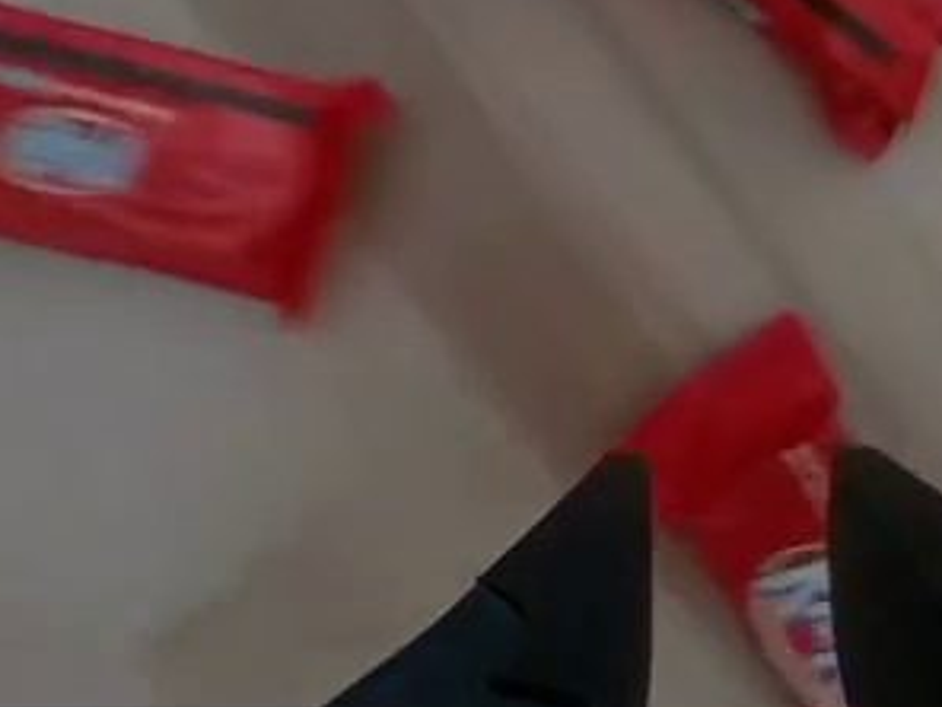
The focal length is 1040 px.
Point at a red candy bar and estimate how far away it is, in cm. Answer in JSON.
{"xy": [46, 132], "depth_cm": 14.7}
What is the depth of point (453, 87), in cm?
16.0
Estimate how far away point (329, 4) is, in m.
0.16
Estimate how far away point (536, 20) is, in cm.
16.0
